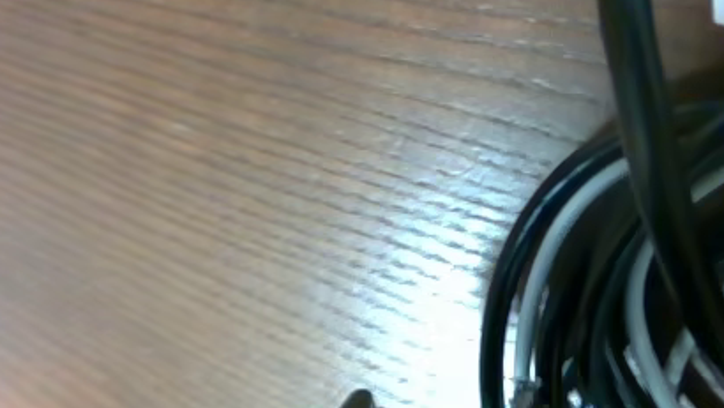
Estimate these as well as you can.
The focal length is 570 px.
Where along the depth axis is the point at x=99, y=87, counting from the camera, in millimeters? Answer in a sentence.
Seen from the camera, the point at x=99, y=87 lies at a depth of 153 mm.
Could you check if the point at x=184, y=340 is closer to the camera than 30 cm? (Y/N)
Y
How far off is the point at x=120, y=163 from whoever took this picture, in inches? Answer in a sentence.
In camera coordinates, the point at x=120, y=163 has a depth of 6 in.
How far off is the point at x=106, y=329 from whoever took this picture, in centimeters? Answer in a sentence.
The distance from the camera to the point at x=106, y=329 is 18 cm.
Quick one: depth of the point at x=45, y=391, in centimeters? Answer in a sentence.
The range from the camera to the point at x=45, y=391 is 21 cm.
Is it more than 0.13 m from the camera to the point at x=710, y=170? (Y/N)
N
